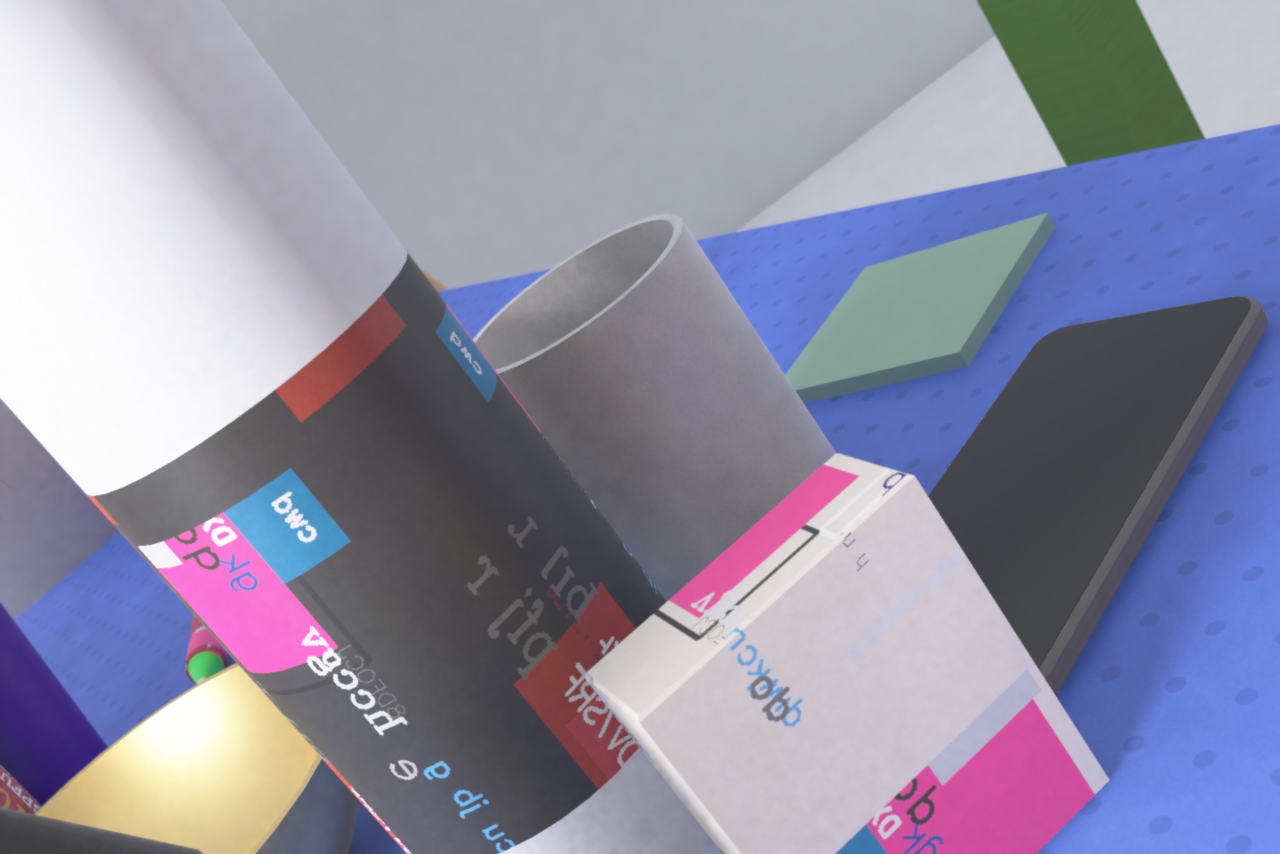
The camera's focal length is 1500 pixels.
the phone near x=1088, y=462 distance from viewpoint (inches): 15.3
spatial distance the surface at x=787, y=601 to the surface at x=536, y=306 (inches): 8.5
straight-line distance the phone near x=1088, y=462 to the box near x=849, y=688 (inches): 5.6
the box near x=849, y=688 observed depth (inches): 10.9
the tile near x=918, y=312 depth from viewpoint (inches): 21.1
